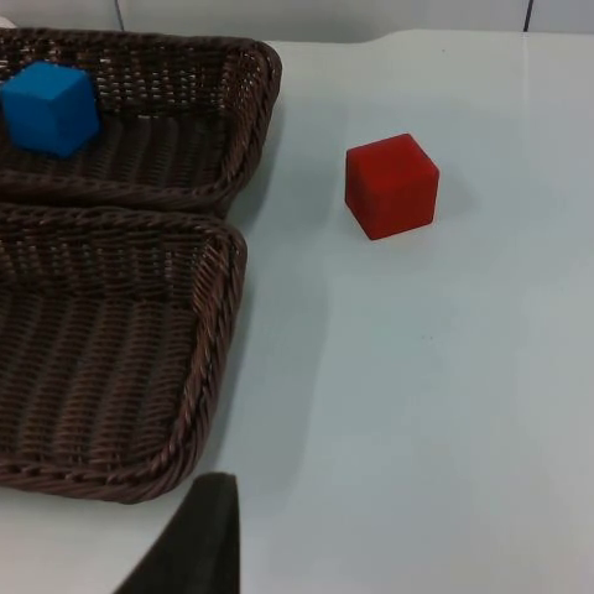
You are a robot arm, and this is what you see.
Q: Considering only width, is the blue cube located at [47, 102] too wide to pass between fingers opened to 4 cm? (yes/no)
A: Yes
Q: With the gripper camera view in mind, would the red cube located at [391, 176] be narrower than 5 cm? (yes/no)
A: No
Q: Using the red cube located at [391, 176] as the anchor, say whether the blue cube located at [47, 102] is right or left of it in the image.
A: Left
